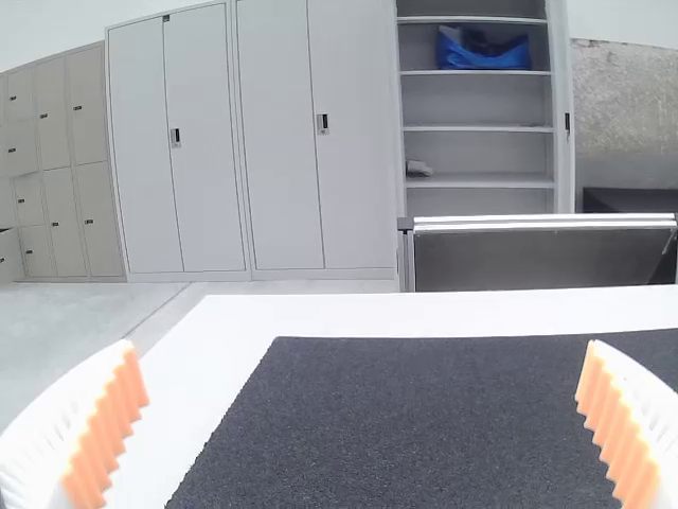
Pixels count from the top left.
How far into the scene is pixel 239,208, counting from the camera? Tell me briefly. The depth of pixel 239,208 is 380 cm.
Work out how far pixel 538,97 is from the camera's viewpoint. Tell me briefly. Pixel 538,97 lies at roughly 367 cm from the camera.
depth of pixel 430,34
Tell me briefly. The picture puts pixel 430,34 at a depth of 366 cm.
